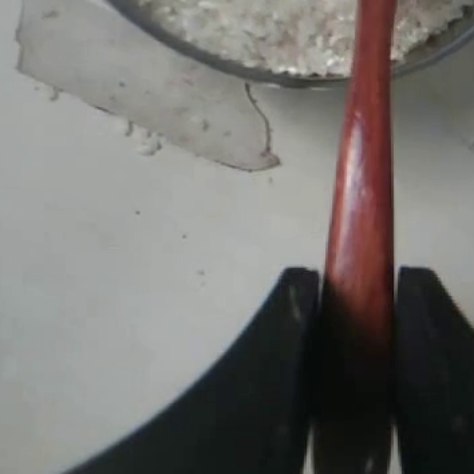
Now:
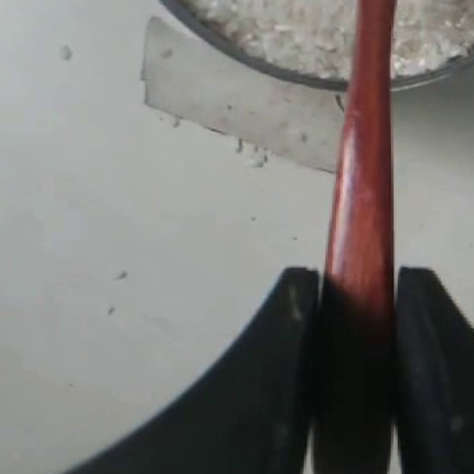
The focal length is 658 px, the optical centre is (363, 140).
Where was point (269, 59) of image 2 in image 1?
[188, 38]
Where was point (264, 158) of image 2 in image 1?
[157, 145]
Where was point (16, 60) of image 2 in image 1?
out of view
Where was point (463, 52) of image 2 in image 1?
[400, 57]
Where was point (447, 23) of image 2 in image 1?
hidden
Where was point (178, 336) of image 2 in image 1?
[35, 341]
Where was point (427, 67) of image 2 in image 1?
hidden
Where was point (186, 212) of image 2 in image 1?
[58, 199]
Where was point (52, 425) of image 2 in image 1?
out of view
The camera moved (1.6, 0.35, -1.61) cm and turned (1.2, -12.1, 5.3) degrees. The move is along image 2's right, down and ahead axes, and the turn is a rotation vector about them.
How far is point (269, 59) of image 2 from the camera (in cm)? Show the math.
Same point in image 1: (188, 38)
Lens distortion: small
Without the rotation = (188, 38) rotated by (-1.2, 12.1, -5.3) degrees = (323, 65)
Parallax in x = 323 - 269 = 54 px
Pixels from centre = 323 - 363 = -40 px
Depth = (focal length * move right - pixels from centre * move ahead) / parallax = (658 * 1.6 - (-40) * (-1.61)) / 54 = (1052.8 - 64.4) / 54 = 988.4 / 54 = 18.3 cm
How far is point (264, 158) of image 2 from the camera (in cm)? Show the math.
Same point in image 1: (157, 145)
Lens distortion: small
Without the rotation = (157, 145) rotated by (-1.2, 12.1, -5.3) degrees = (304, 170)
Parallax in x = 304 - 264 = 40 px
Pixels from centre = 304 - 363 = -59 px
Depth = (focal length * move right - pixels from centre * move ahead) / parallax = (658 * 1.6 - (-59) * (-1.61)) / 40 = (1052.8 - 94.99) / 40 = 957.81 / 40 = 23.9 cm
